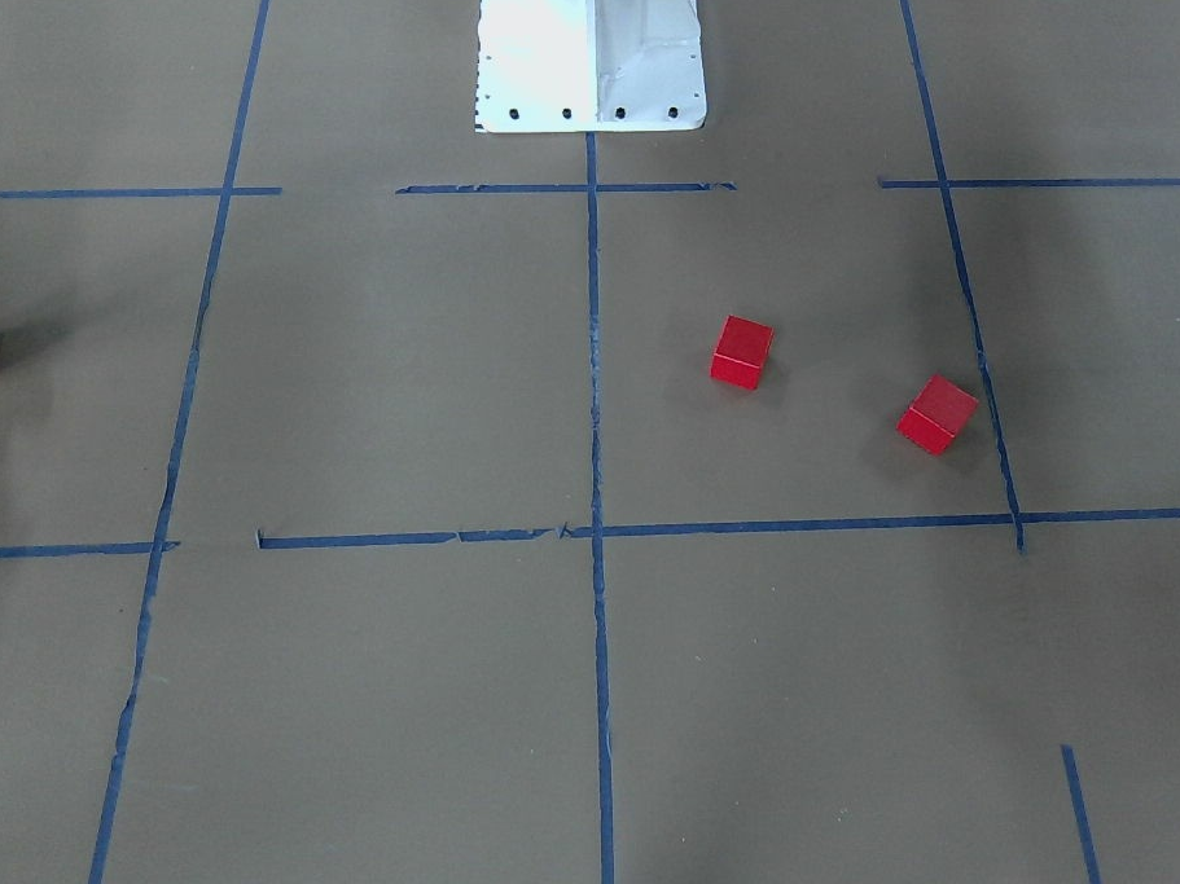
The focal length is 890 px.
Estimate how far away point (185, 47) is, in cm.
105.9
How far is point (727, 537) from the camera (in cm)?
84.0
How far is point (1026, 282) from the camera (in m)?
0.973
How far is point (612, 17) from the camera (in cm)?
97.7
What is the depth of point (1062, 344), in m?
0.939
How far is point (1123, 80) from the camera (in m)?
1.104
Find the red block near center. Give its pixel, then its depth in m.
(741, 353), 0.863 m
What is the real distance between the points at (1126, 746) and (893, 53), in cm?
81.3
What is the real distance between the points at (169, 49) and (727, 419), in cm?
80.1
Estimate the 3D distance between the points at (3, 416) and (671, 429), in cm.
64.1
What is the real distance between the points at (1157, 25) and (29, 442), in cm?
137.2
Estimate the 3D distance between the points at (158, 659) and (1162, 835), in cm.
86.8
